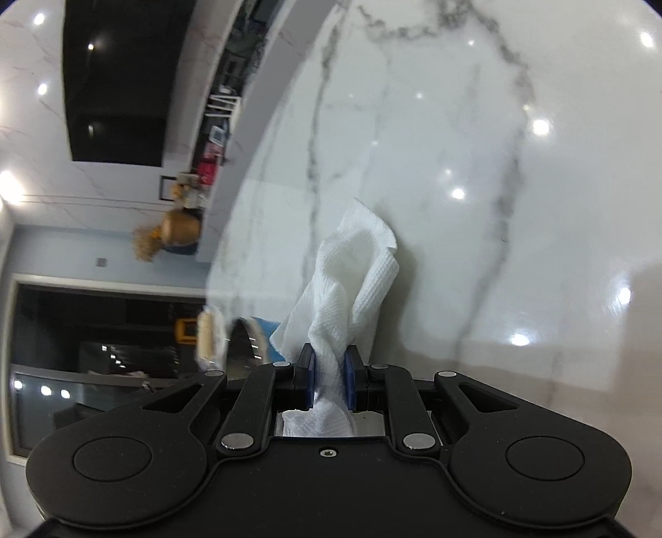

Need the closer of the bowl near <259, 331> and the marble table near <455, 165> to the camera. the marble table
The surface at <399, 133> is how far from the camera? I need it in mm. roughly 170 mm
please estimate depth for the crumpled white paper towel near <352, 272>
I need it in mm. roughly 147 mm
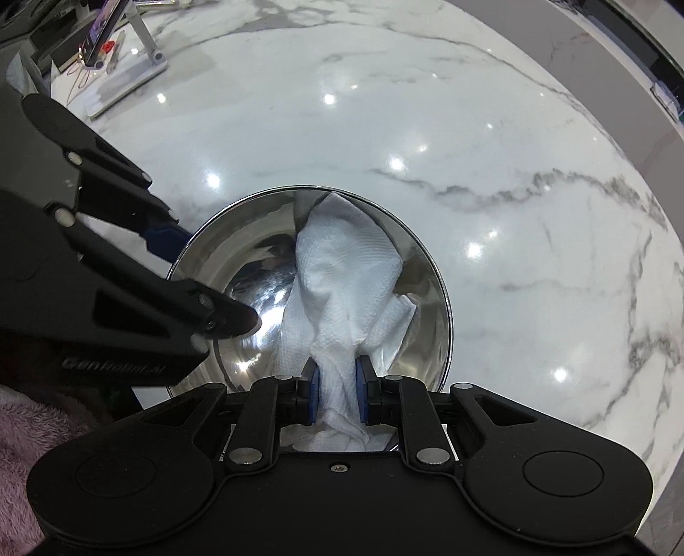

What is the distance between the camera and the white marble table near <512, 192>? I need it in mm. roughly 270 mm
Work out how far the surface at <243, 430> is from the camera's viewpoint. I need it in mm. roughly 64 mm
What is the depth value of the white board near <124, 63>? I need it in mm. roughly 292 mm
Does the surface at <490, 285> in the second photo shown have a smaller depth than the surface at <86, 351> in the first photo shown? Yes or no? yes
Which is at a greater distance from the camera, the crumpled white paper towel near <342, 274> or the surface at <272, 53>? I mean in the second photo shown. the surface at <272, 53>
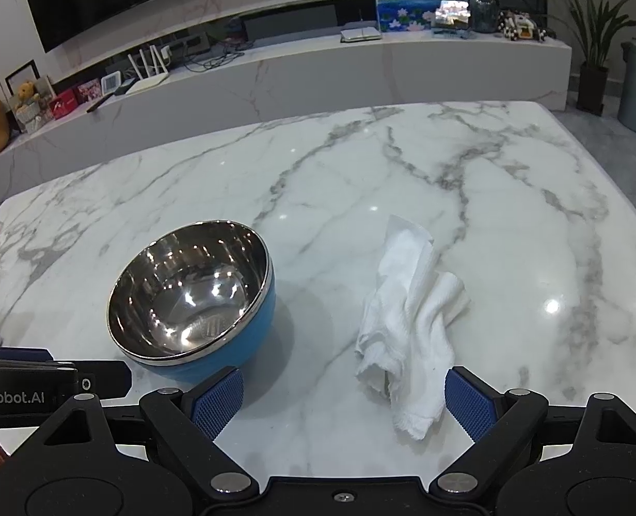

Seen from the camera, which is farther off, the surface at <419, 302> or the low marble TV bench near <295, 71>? the low marble TV bench near <295, 71>
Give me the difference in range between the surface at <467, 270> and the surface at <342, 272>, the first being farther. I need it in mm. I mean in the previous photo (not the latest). roughly 100 mm
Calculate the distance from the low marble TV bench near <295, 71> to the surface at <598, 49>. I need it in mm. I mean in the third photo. roughly 1269 mm
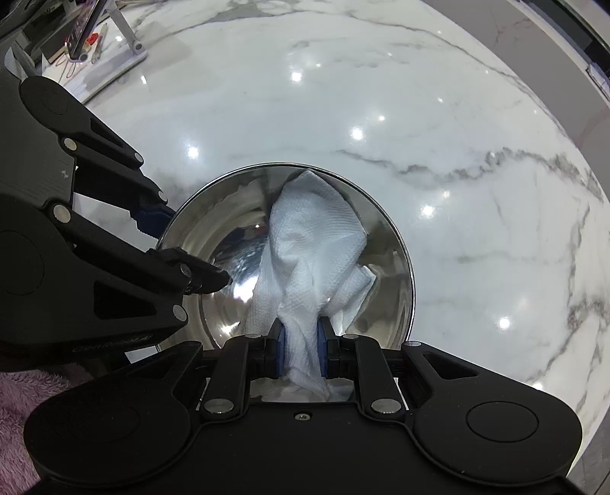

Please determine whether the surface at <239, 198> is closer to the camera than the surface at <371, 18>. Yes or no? yes
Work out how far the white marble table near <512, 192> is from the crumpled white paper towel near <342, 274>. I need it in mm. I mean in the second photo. roughly 225 mm
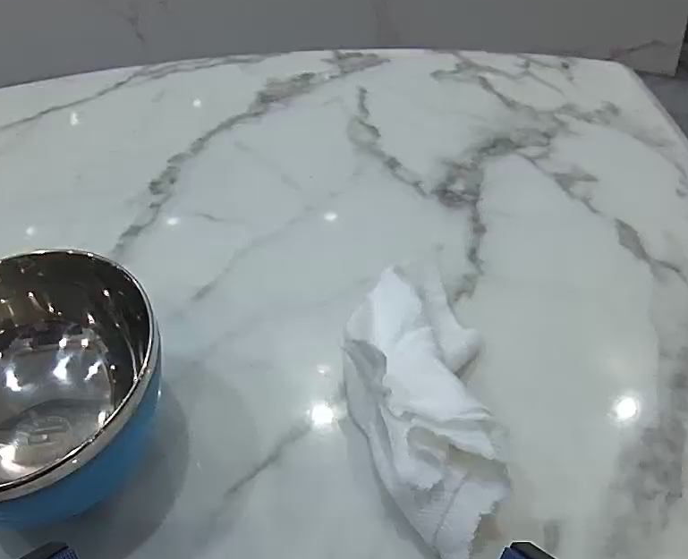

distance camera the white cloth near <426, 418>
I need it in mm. roughly 251 mm
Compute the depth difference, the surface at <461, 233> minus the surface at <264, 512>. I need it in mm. roughly 133 mm
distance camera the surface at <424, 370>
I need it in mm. roughly 274 mm
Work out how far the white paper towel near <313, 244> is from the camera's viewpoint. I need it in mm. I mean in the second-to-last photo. roughly 142 mm
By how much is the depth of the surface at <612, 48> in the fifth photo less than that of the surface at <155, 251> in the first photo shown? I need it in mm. 933 mm
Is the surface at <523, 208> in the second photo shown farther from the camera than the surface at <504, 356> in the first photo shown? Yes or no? yes
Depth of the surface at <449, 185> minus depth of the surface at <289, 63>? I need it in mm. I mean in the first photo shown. roughly -956 mm
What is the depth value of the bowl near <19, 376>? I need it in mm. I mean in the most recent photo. roughly 282 mm
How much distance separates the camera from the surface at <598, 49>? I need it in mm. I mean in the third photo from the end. roughly 1119 mm
